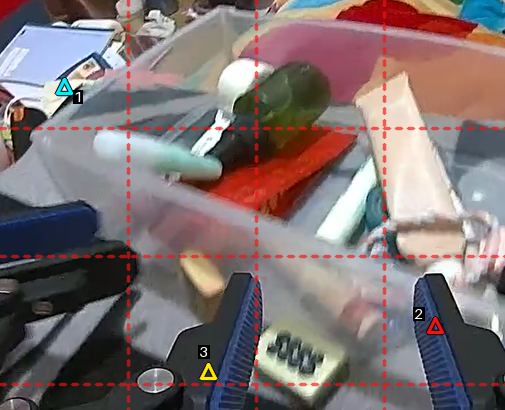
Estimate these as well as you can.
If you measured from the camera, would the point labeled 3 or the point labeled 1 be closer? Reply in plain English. I'd say the point labeled 3.
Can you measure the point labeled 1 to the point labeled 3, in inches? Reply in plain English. Looks like 30.9 in.
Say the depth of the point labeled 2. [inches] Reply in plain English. 3.6 in from the camera.
